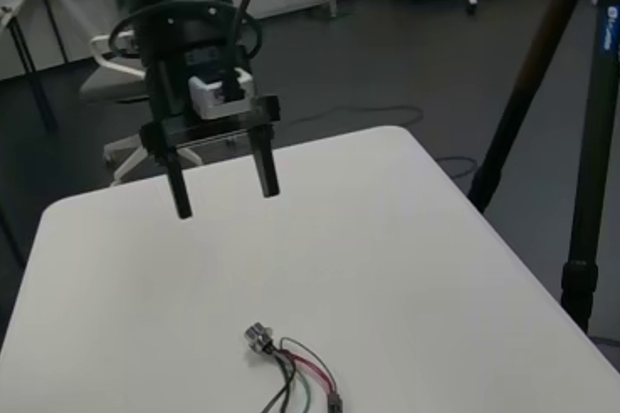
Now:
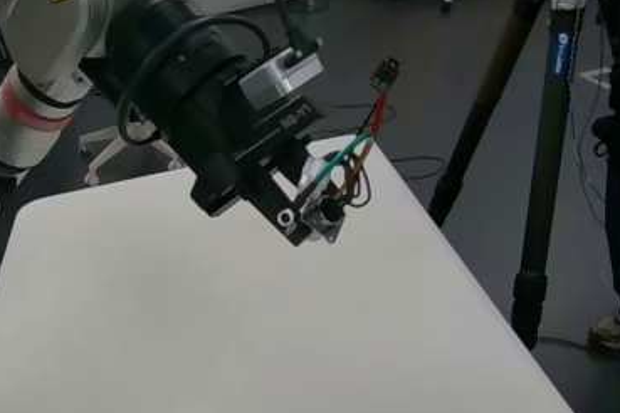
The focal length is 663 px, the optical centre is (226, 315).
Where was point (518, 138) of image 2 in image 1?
[551, 136]
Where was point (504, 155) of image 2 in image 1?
[537, 153]
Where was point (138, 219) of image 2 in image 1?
[167, 214]
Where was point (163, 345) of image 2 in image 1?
[196, 338]
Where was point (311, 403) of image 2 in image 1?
[355, 396]
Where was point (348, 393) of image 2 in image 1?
[394, 385]
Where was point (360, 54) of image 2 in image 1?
[385, 58]
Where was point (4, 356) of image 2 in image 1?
[31, 353]
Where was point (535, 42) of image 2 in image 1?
[564, 41]
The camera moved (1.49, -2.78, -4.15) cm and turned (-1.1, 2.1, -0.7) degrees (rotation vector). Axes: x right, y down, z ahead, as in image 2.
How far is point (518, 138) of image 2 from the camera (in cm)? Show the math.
In image 1: (551, 136)
Lens distortion: small
With the camera's turn undone = (551, 136) rotated by (1.1, -2.1, 0.7) degrees = (525, 129)
Parallax in y = 129 - 138 = -9 px, too small to triangulate
Estimated depth ~ 281.9 cm
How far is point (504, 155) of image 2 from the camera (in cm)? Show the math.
In image 1: (537, 153)
Lens distortion: small
With the camera's turn undone = (537, 153) rotated by (1.1, -2.1, 0.7) degrees = (511, 146)
Parallax in y = 146 - 155 = -9 px, too small to triangulate
Estimated depth ~ 272.0 cm
